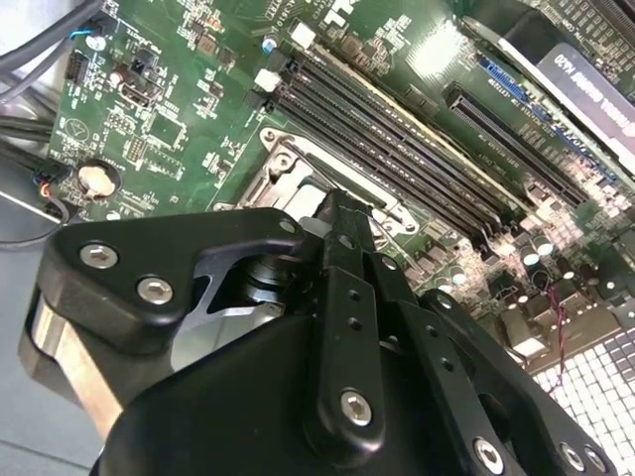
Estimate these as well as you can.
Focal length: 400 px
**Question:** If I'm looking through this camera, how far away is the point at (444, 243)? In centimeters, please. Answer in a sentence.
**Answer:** Measured from the camera, the point at (444, 243) is 23.1 cm away.

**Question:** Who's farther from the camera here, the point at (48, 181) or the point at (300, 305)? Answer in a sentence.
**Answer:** In this photo, of the point at (48, 181) and the point at (300, 305), the more distant one is the point at (48, 181).

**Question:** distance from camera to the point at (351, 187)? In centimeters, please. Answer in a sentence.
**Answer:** The z-distance from the camera to the point at (351, 187) is 21.2 cm.

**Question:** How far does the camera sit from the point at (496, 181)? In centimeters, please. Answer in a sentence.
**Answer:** In camera coordinates, the point at (496, 181) has a depth of 19.8 cm.

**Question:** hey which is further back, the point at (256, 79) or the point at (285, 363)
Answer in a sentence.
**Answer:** Between the point at (285, 363) and the point at (256, 79), the one that lies farther from the camera is the point at (256, 79).

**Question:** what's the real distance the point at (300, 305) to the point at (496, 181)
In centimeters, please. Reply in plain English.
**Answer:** Straight-line distance, the point at (300, 305) to the point at (496, 181): 14.1 cm.

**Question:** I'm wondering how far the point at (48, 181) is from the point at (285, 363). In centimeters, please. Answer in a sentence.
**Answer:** The distance from the point at (285, 363) to the point at (48, 181) is 19.8 cm.

